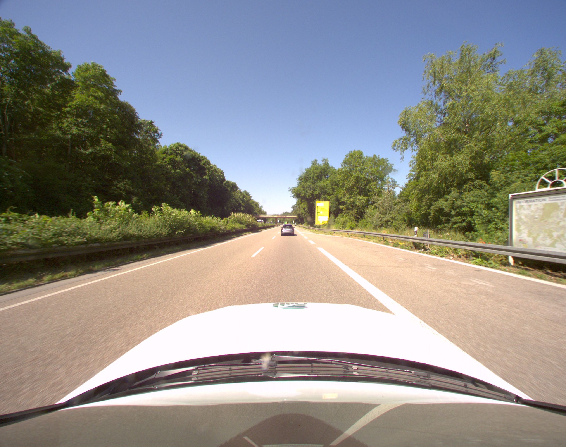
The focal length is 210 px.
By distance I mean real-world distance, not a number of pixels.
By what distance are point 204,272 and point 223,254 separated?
394 centimetres

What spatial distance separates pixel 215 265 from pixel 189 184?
54.6 m

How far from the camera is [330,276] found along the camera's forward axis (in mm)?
6097

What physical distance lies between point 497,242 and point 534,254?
2.88 meters

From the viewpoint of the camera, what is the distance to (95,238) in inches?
295

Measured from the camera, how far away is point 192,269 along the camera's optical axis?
7.12 metres

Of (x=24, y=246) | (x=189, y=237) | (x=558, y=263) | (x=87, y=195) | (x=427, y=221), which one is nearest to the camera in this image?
(x=24, y=246)

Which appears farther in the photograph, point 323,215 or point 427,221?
point 323,215

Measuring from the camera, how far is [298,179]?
167 ft

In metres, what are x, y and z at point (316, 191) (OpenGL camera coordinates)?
(6.71, 6.86, -48.28)

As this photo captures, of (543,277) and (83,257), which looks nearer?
(543,277)

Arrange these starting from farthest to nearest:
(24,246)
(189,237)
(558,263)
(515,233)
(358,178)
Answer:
(358,178) > (189,237) > (515,233) > (558,263) > (24,246)

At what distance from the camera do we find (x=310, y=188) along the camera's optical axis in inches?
1943

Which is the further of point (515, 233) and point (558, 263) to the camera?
point (515, 233)

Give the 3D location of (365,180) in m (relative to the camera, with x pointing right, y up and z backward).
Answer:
(14.75, 7.79, -39.66)

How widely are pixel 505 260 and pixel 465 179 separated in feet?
21.7

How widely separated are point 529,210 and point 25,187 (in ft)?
104

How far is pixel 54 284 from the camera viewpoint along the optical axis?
5.46m

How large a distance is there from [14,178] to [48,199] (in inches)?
166

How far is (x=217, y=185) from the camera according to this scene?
2451 inches

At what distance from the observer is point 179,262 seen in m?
8.49

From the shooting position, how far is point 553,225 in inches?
238

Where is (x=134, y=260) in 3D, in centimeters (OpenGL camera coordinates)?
(-632, -154, -875)
